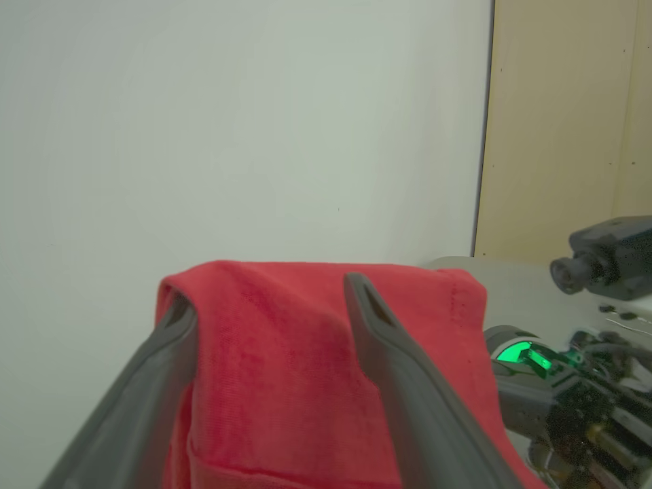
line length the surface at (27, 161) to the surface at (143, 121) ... 16.5 cm.
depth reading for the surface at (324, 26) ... 73.4 cm.
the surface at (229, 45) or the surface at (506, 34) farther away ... The surface at (506, 34).
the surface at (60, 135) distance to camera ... 38.9 cm.
